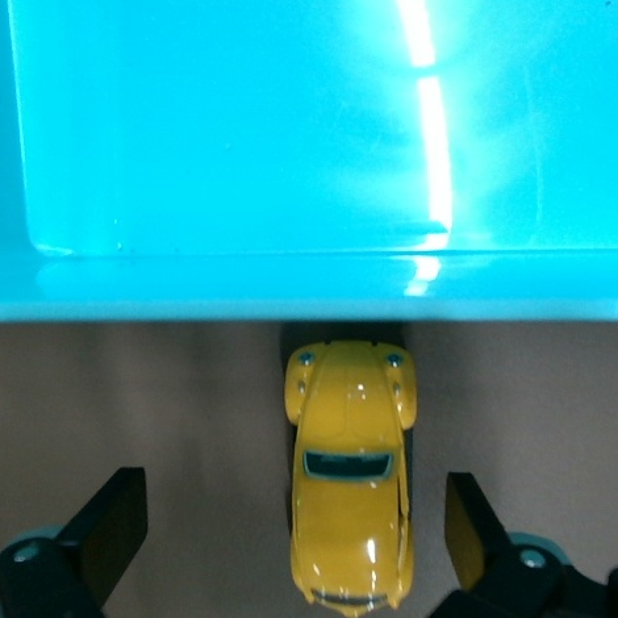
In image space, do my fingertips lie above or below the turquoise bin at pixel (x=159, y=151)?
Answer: below
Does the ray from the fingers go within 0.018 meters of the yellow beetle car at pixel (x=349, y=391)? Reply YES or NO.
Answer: NO
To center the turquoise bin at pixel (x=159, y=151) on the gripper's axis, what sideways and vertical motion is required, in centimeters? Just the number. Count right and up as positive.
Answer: (-5.5, 11.9)
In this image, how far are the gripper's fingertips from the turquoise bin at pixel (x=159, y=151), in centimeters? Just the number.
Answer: 13.7
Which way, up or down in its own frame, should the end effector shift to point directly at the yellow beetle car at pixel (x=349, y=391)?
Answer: up
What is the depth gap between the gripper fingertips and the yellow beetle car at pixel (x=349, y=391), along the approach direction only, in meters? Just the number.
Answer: 0.018
